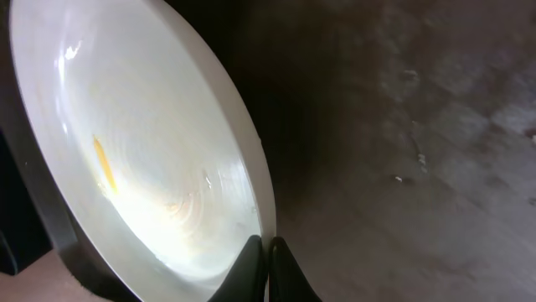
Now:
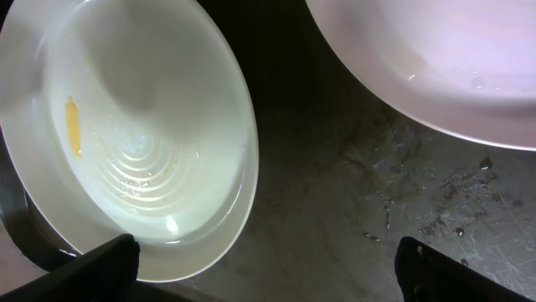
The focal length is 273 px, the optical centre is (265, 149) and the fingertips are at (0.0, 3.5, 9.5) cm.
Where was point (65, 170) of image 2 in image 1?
[109, 207]
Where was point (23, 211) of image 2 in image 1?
[76, 244]
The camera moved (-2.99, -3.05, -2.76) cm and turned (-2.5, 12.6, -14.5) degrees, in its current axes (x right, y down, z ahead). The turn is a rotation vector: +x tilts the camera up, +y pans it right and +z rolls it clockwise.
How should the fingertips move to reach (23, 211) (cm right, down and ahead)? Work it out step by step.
Match in image 1: (76, 244)
Lens distortion: small
With the camera's turn undone = (76, 244) rotated by (2.5, -12.6, 14.5) degrees = (-49, 181)
Shift in x = -49 - 23 = -72 px
Pixels from centre = -49 - 265 = -314 px
Depth = (focal length × move right - pixels from centre × move ahead) / shift = (273 × (-2.99) - (-314) × (-2.76)) / (-72) = (-816.27 - 866.64) / (-72) = -1682.91 / (-72) = 23.4 cm
Right of the camera ≈ -21.1 cm
Down from the camera ≈ 5.4 cm
Offset = (right, down, depth) - fingertips = (-21.1, 5.4, 23.4) - (0.0, 3.5, 9.5) = (-21.1, 1.9, 13.9) cm
Is that point where the fingertips would close? no
